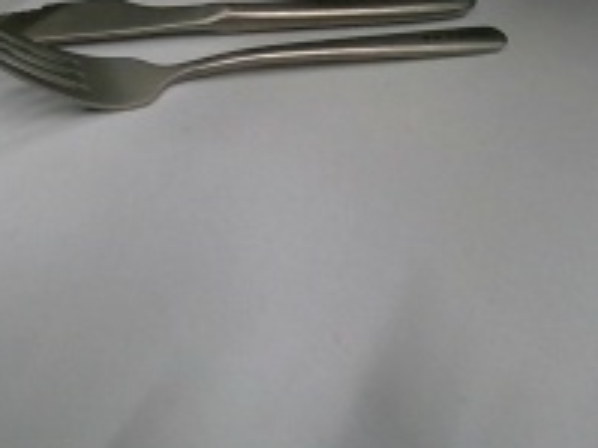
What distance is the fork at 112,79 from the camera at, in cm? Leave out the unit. 19.0
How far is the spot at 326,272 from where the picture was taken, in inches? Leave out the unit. 6.5
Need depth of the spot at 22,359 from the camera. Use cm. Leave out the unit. 13.3
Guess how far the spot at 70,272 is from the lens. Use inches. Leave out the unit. 5.9
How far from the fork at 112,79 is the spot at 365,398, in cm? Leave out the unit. 11.6
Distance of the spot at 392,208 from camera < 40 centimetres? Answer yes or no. yes
